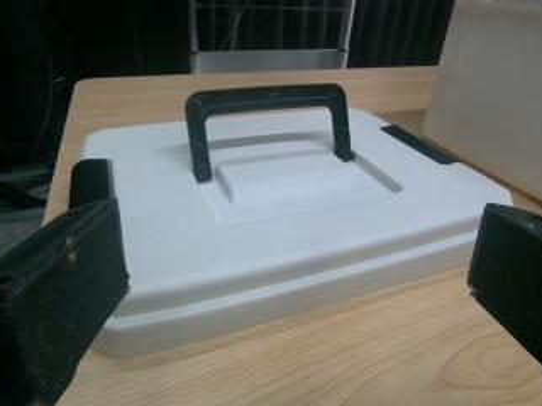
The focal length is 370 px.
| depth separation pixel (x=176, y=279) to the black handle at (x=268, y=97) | 0.079 m. |
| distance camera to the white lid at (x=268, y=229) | 0.176 m. |
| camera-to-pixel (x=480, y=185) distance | 0.223 m. |
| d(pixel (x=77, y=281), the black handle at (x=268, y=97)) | 0.176 m. |
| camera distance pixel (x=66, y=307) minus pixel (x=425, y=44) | -2.165 m. |
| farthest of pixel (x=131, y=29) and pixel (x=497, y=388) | Pixel (x=131, y=29). |
